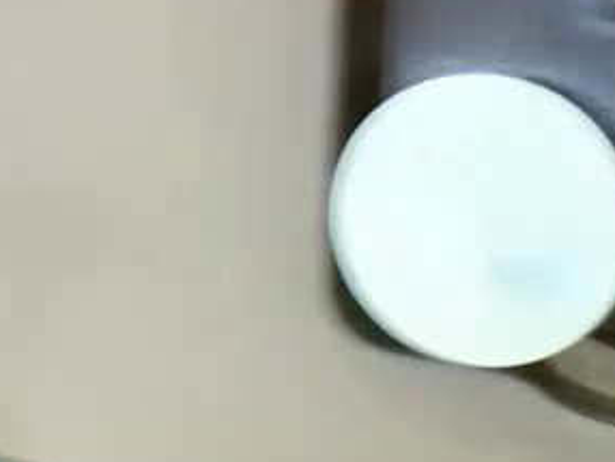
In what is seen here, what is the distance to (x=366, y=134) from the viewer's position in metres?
0.296

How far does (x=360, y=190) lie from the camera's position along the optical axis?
0.989 feet

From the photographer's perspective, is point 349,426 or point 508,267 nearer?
point 508,267

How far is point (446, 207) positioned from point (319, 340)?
4.83 inches

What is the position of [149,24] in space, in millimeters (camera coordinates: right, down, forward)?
(-82, -105, 385)

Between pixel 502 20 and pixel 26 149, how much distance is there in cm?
27.0

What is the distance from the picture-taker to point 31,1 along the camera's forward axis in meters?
0.410

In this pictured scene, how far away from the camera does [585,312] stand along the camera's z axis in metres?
0.279

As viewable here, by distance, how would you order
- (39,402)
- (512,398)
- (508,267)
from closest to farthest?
1. (508,267)
2. (512,398)
3. (39,402)

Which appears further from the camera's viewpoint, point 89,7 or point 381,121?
point 89,7

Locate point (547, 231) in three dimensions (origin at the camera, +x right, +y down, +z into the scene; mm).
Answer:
(88, -1, 279)

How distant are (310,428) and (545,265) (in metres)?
0.172

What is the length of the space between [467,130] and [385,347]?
0.123m

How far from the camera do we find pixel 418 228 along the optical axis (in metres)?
0.297

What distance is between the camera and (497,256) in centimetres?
28.8

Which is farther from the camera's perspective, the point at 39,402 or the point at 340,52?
the point at 39,402

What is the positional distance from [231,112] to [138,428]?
0.193m

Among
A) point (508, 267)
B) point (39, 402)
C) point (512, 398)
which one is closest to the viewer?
point (508, 267)

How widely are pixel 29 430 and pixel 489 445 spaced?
0.297 meters

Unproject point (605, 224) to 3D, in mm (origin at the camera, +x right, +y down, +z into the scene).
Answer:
(108, -3, 270)

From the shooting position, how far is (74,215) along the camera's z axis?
427 millimetres

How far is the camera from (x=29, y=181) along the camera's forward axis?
434 mm

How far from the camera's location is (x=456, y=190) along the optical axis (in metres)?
0.288
